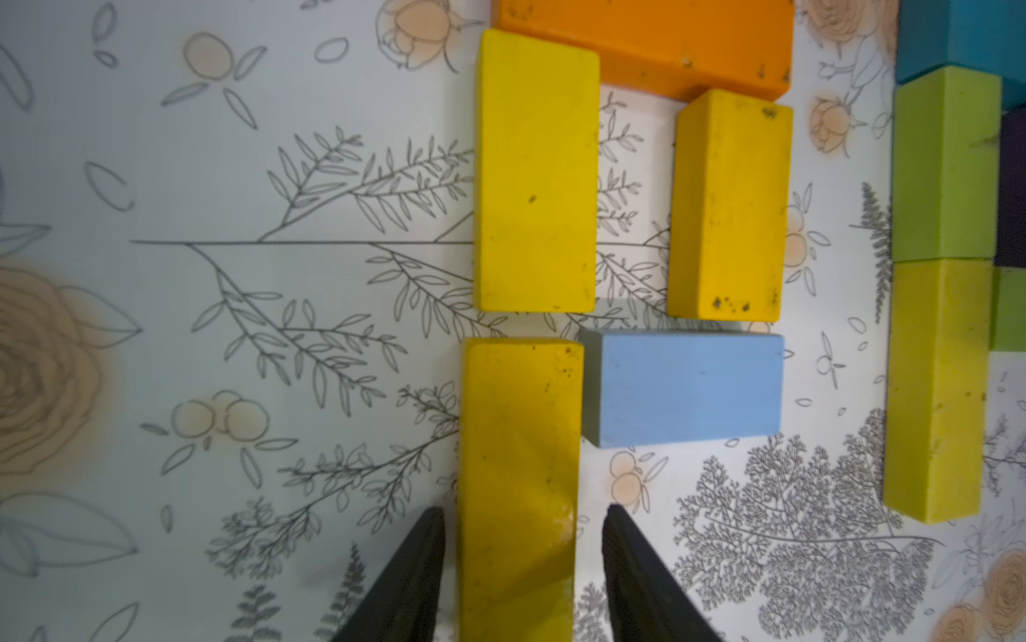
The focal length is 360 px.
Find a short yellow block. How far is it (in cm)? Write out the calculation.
Pixel: (728, 226)
Endpoints: (673, 202), (786, 208)
Size in the image = √((786 − 673)² + (208 − 202)²) = 113 px
Real size ≈ 3.1 cm
Distance from the camera = focal length × real size / size in the image = 360 × 3.1 / 113 = 9.9 cm
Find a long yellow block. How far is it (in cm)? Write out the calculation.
Pixel: (521, 375)
Endpoints: (459, 488), (576, 493)
Size in the image = √((576 − 459)² + (493 − 488)²) = 117 px
Real size ≈ 2.9 cm
Distance from the camera = focal length × real size / size in the image = 360 × 2.9 / 117 = 8.9 cm
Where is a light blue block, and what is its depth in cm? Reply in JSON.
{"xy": [671, 386], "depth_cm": 9.8}
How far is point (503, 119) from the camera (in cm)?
8.3
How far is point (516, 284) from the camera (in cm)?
8.5
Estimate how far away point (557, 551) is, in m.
0.09
